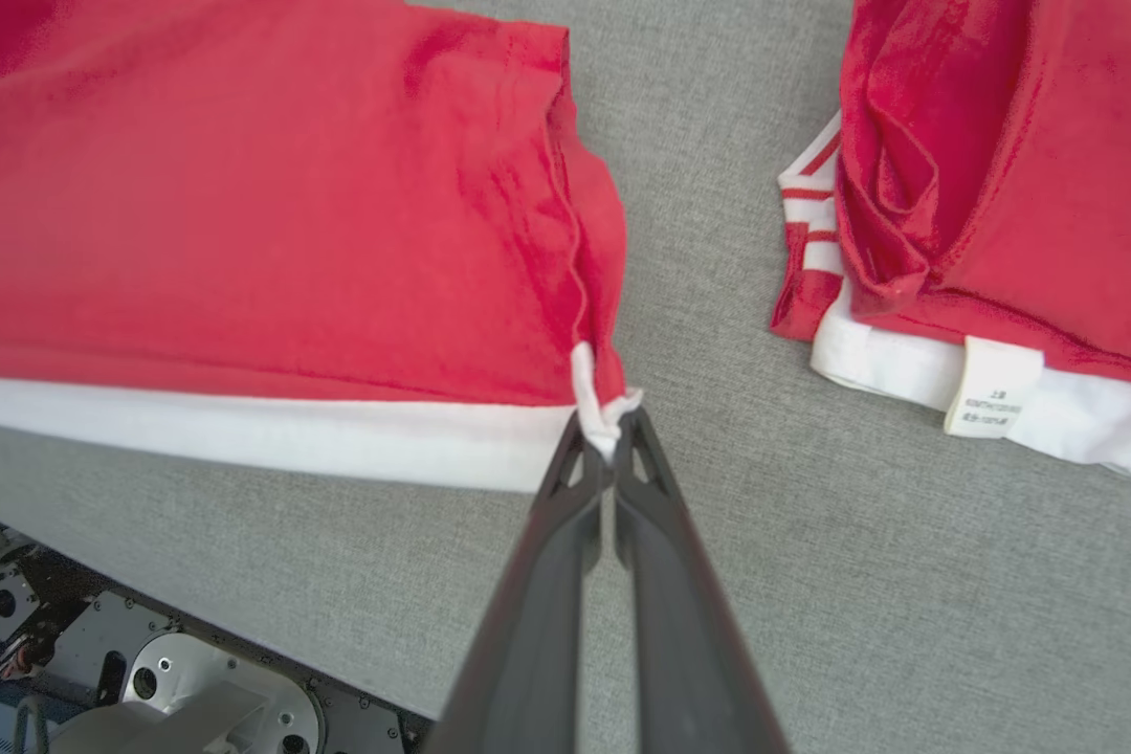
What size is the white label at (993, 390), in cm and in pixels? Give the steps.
True span ≈ 3.0 cm
Endpoints: (982, 436), (1006, 344)
Apparent span = √((1006 - 982)² + (436 - 344)²) = 95 px
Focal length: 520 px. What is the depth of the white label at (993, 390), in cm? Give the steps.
Distance from the camera = focal length × true span / apparent span = 520 × 3.0 / 95 = 16.4 cm
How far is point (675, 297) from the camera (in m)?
0.180
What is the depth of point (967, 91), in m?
0.145
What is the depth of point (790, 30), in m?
0.183
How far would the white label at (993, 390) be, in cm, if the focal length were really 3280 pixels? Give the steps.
Distance from the camera = focal length × true span / apparent span = 3280 × 3.0 / 95 = 103.6 cm
